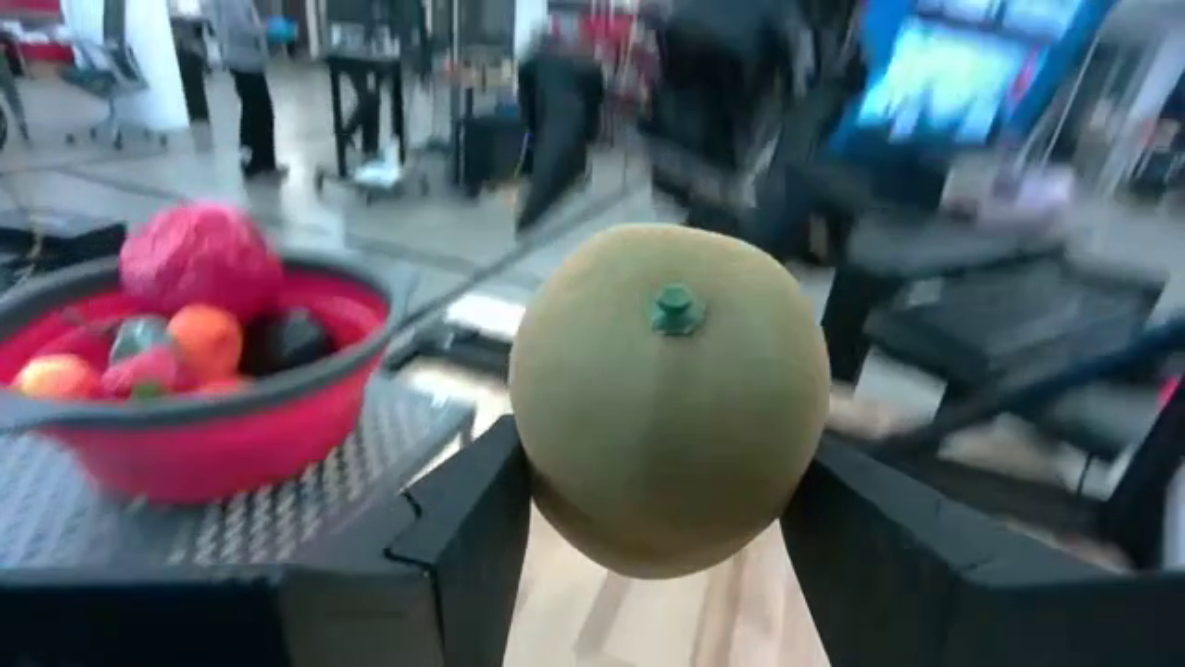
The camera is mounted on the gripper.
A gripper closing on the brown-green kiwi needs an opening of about 5 cm.
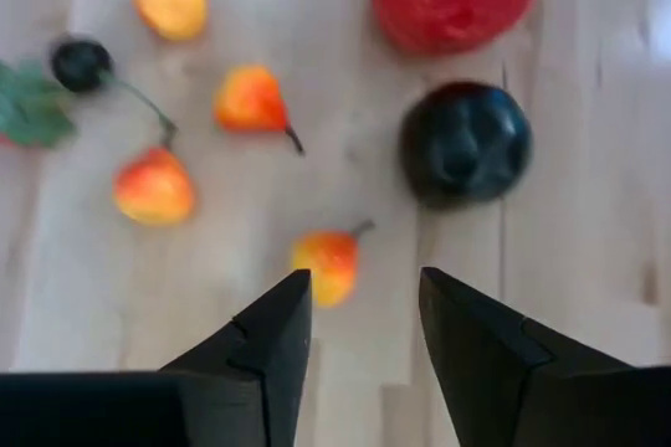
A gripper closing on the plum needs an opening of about 5 cm.
